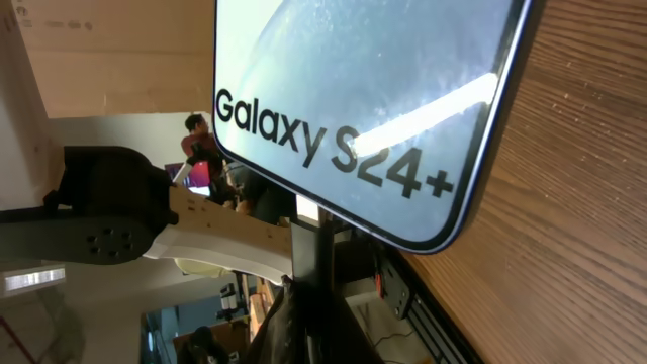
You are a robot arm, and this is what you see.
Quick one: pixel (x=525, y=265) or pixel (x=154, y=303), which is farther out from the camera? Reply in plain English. pixel (x=154, y=303)
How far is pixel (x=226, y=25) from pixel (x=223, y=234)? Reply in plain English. Looks like 0.282 m.
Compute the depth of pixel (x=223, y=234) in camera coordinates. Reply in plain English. It's about 0.338 m away.
